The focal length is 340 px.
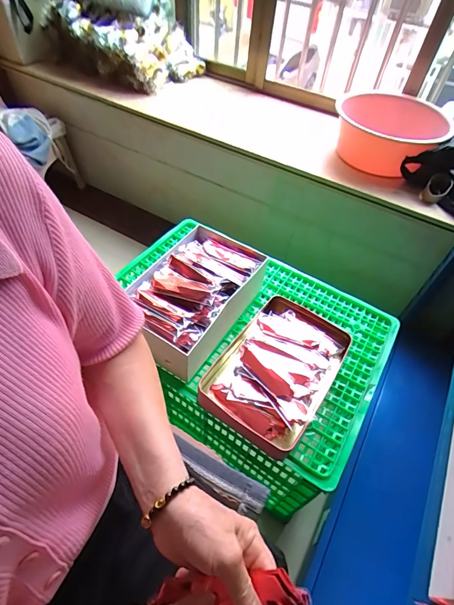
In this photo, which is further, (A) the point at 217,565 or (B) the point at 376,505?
(B) the point at 376,505

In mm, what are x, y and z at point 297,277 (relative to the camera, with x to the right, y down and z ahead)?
(188, -67, 902)

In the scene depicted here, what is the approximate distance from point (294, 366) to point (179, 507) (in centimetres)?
43.7

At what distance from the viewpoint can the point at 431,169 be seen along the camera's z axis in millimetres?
985

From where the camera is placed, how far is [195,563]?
10.38 inches

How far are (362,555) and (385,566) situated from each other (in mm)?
51

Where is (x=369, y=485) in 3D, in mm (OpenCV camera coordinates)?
(331, 424, 789)

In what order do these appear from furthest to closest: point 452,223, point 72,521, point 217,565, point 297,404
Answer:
point 452,223, point 297,404, point 72,521, point 217,565

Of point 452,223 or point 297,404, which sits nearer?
point 297,404

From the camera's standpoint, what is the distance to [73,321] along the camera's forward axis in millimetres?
272

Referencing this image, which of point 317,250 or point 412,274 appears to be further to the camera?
point 317,250

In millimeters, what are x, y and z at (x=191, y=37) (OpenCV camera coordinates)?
(-176, -1311, 1679)

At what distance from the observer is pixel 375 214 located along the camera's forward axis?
1.05 m

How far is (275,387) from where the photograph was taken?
0.64 metres

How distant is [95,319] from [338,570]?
2.521 ft

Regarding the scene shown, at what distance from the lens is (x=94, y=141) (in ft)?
5.29

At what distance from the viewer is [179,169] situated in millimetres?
1445

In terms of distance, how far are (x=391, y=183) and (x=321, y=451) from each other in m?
0.86

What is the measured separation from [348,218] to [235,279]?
59.7 centimetres

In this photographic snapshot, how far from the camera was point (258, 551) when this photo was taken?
0.29 meters

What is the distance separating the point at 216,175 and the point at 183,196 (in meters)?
0.25

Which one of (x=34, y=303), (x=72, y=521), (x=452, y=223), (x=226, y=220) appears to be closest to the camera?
(x=34, y=303)

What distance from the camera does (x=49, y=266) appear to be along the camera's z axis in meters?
0.24
